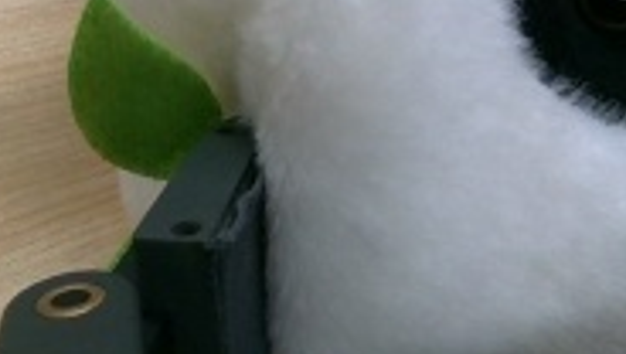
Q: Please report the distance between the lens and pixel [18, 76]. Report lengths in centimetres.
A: 16.2
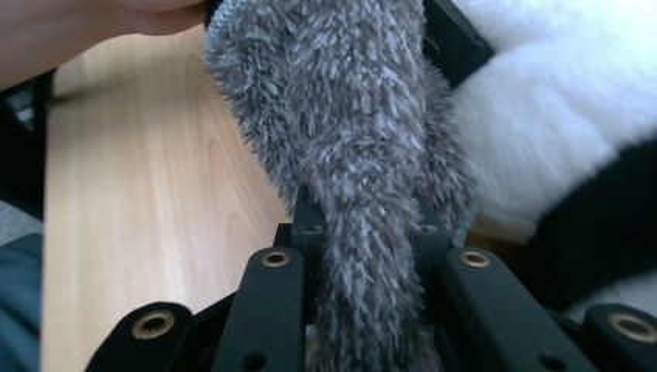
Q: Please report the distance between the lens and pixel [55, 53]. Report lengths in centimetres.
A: 19.6
